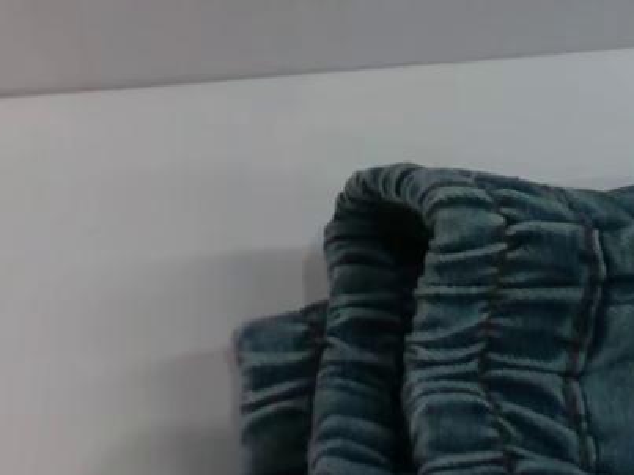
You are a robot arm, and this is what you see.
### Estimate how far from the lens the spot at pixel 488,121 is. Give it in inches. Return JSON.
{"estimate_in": 13.2}

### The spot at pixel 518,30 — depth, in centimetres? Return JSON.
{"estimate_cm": 34.1}

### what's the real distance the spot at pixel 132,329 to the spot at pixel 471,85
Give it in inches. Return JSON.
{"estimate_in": 5.9}

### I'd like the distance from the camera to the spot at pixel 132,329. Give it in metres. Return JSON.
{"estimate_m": 0.281}

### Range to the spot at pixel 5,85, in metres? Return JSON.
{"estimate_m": 0.323}

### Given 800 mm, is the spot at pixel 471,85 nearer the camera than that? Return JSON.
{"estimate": true}

